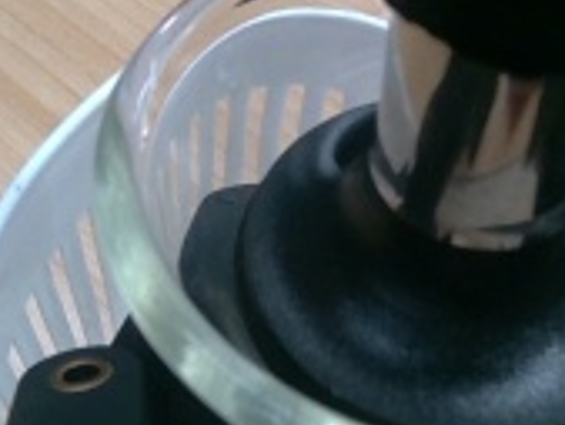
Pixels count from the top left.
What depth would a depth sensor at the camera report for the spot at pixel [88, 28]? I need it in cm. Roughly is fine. 26
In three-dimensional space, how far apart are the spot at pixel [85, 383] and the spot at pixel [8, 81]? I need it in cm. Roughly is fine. 19
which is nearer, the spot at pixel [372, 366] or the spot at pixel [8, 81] spot at pixel [372, 366]
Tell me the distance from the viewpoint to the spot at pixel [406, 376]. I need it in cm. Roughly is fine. 7
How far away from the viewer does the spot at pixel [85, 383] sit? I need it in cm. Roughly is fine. 7
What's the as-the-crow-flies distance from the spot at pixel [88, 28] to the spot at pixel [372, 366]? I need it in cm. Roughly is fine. 22
